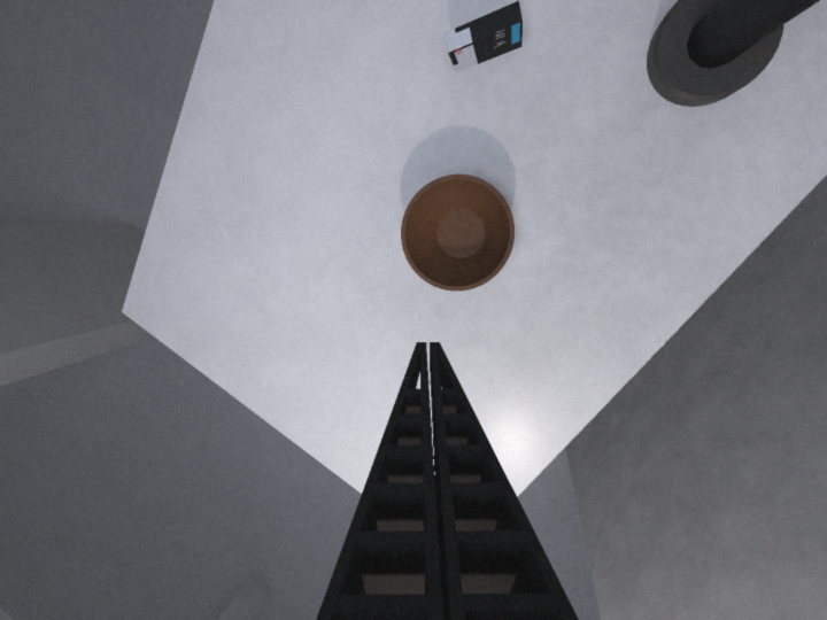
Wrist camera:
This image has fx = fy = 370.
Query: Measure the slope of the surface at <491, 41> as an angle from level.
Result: 90°
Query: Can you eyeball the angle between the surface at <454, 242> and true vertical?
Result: 90°
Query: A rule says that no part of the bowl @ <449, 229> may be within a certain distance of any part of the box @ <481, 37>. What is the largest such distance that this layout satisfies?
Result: 0.10 m
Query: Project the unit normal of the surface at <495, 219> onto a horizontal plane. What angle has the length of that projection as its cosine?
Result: 40°
